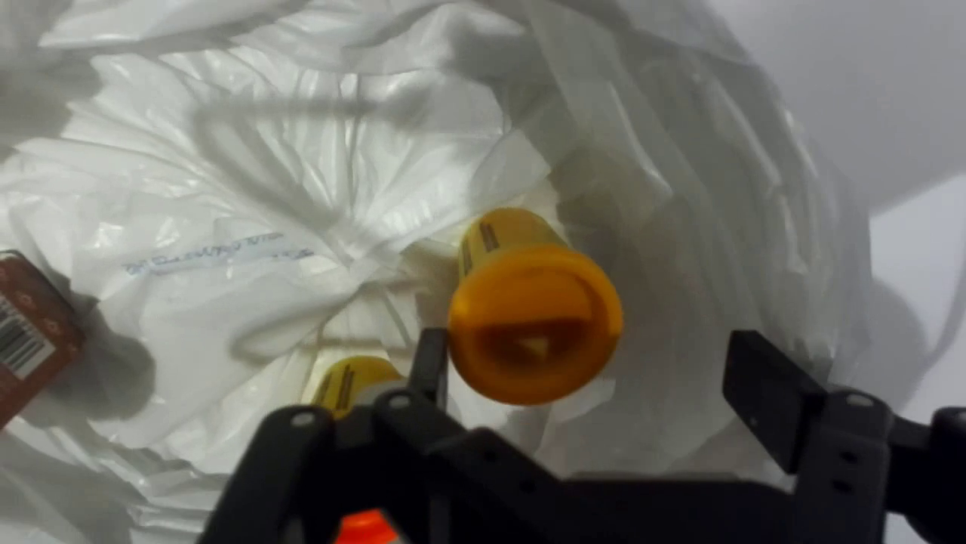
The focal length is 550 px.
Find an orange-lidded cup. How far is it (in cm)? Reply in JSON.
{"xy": [536, 326], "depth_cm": 15.6}
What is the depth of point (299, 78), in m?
0.163
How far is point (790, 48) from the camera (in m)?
0.181
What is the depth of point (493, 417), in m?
0.230
